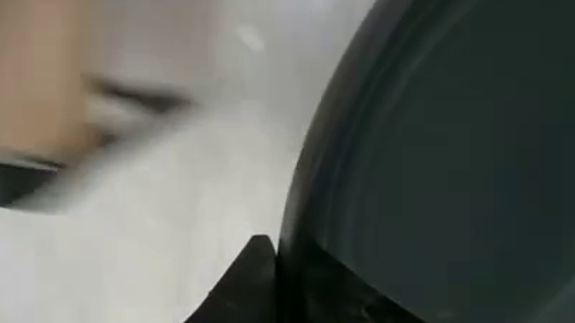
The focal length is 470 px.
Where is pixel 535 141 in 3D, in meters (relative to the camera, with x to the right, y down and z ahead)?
(0.077, -0.006, 0.153)

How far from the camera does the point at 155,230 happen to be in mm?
301

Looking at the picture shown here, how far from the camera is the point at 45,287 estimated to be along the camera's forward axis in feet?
1.026

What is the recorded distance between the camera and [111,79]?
0.275 meters

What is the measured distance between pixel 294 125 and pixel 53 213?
0.171 meters

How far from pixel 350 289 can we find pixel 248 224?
0.230m

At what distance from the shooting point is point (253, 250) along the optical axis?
93 millimetres

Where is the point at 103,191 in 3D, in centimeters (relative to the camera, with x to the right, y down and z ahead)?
(-12.0, 2.0, 29.4)

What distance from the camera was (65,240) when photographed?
0.993 feet

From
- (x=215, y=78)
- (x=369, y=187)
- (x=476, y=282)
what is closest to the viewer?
(x=369, y=187)

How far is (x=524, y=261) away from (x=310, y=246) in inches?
4.28

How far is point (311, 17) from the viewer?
0.877 feet

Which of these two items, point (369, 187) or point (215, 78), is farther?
point (215, 78)

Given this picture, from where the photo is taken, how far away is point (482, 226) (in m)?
0.152

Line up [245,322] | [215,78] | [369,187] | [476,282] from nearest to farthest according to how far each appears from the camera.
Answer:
1. [245,322]
2. [369,187]
3. [476,282]
4. [215,78]

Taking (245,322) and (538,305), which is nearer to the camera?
(245,322)

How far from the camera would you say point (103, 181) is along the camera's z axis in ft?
0.957

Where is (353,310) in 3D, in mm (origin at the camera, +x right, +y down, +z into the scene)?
(9, 22, 68)

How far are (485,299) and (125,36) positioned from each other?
0.229 meters

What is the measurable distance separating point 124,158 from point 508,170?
0.724 feet

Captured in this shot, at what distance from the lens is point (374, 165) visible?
4.86 inches

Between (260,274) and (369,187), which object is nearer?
(260,274)

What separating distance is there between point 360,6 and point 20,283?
292 millimetres
